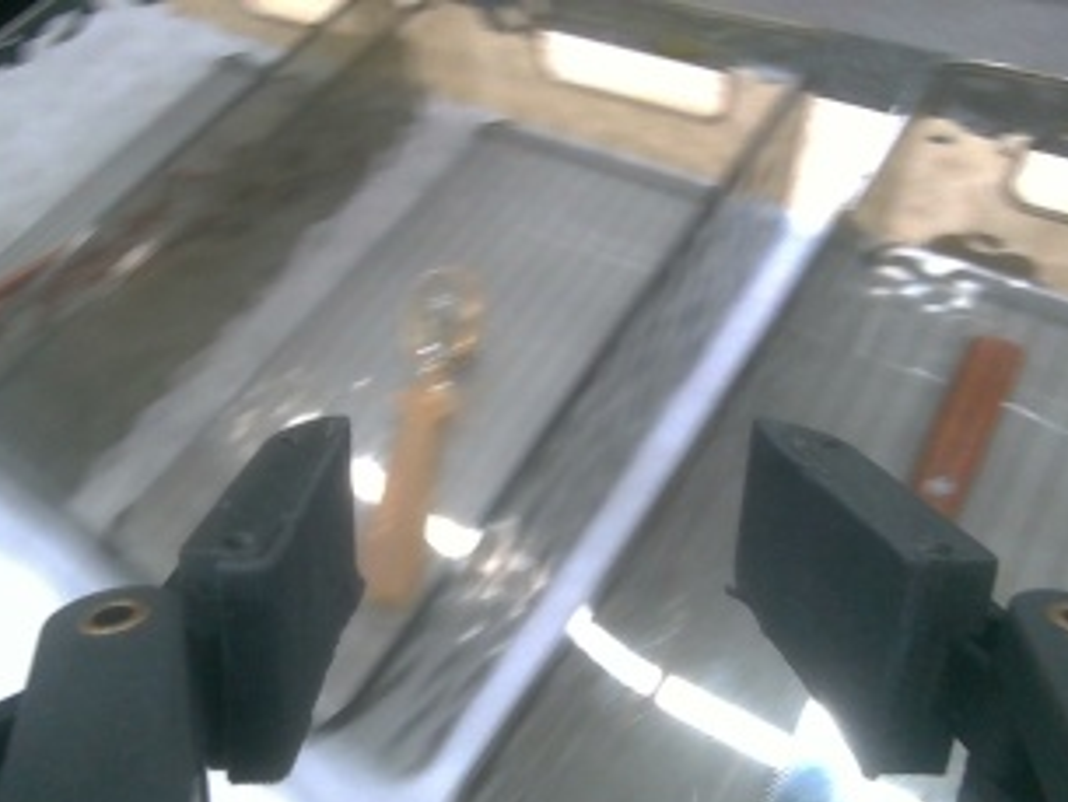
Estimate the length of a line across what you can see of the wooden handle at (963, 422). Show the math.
True size ≈ 1.7 cm
Edges: (941, 413), (992, 435)
Size in the image = √((992 - 941)² + (435 - 413)²) = 56 px
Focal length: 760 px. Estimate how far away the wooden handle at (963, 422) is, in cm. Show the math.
Depth = focal length · true size / size in the image = 760 · 1.7 / 56 = 23.1 cm
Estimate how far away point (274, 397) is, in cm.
29.9
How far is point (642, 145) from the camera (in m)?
0.33
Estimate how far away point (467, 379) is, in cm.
28.8
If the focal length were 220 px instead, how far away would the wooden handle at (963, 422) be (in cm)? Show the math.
Depth = focal length · true size / size in the image = 220 · 1.7 / 56 = 6.7 cm
